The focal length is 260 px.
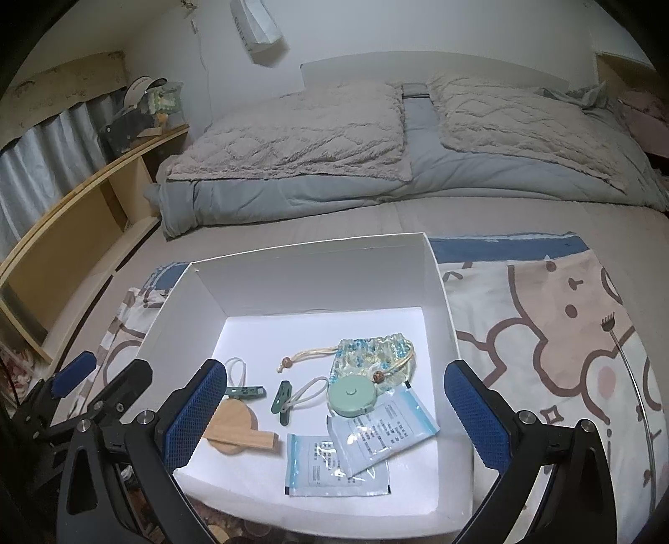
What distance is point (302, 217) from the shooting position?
615 mm

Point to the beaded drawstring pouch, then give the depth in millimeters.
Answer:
(373,356), 283 millimeters

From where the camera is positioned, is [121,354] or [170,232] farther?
[170,232]

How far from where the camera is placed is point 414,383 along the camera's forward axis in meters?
0.256

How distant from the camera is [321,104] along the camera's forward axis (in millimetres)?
649

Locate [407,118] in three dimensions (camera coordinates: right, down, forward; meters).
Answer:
(0.221, -0.526, 0.654)

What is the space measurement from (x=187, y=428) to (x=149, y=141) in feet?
3.480

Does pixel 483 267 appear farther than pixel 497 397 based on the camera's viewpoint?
Yes

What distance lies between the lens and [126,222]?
2.688 feet

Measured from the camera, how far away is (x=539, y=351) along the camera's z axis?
0.239 metres

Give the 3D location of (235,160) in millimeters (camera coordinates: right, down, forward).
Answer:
(-270, -340, 594)

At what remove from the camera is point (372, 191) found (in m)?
0.579

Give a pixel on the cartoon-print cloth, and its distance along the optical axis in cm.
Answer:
[543,317], 26.8 cm

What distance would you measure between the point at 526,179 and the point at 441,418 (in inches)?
24.79

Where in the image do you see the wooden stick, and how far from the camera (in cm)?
(246, 440), 21.7 cm

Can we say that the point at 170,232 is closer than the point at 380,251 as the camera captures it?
No

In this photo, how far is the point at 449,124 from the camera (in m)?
0.551

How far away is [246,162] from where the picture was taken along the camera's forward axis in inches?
23.49

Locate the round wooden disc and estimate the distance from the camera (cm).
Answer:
(233, 422), 24.4 cm

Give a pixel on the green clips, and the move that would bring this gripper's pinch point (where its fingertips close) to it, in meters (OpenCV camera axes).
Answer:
(281,400), offset (-0.061, 0.086, 0.130)

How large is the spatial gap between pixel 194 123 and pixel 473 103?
109.7cm

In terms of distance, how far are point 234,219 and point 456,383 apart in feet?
2.193

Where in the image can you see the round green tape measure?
[352, 396]
